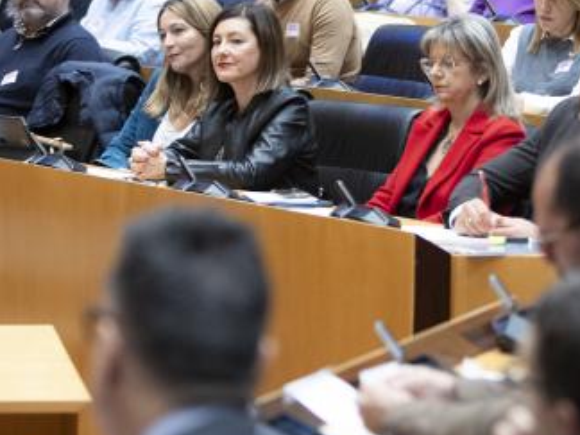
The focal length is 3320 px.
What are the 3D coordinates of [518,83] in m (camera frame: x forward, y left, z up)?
(10.71, -0.74, 0.43)

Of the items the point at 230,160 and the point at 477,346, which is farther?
the point at 230,160

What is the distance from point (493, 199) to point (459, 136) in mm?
418

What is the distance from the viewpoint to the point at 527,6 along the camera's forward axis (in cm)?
1254

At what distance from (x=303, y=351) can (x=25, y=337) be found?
2.14 feet

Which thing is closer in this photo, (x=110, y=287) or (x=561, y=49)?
(x=110, y=287)

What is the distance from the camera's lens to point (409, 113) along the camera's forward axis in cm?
941

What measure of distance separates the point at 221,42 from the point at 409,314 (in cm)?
223

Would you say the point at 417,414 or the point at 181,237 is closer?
the point at 181,237

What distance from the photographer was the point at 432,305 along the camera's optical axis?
7.22 metres

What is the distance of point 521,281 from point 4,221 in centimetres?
239

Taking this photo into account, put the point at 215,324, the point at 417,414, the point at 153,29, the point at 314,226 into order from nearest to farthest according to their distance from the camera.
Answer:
the point at 215,324 → the point at 417,414 → the point at 314,226 → the point at 153,29

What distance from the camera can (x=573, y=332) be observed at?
11.0ft

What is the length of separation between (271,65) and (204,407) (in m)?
6.30

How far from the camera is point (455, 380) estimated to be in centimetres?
483

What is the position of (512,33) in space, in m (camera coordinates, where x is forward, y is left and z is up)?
(11.09, -0.75, 0.62)

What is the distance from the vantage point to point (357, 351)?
7594mm

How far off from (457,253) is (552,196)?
7.53ft

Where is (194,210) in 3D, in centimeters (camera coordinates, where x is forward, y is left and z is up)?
(334, 10, 1)

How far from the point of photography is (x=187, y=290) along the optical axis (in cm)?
313

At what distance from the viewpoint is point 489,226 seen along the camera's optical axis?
296 inches

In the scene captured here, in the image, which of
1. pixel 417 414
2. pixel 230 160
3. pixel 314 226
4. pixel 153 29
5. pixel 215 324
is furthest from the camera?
pixel 153 29

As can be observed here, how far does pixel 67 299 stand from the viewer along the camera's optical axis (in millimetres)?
8864
